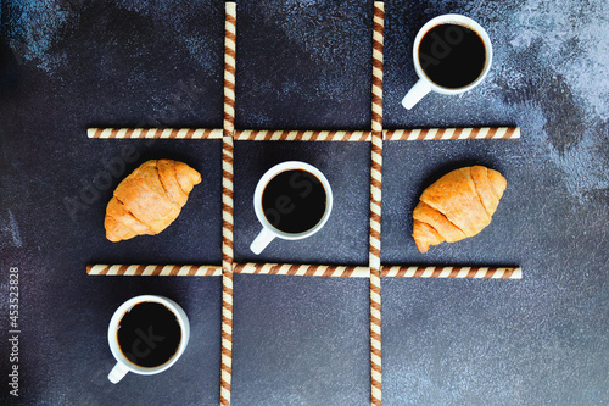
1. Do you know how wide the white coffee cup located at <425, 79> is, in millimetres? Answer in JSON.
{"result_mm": 78}
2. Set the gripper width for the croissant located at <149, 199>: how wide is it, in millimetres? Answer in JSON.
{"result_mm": 64}
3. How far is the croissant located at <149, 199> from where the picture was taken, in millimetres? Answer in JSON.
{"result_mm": 476}
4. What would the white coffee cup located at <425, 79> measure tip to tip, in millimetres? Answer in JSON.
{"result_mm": 109}
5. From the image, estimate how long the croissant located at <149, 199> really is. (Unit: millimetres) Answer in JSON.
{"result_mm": 108}
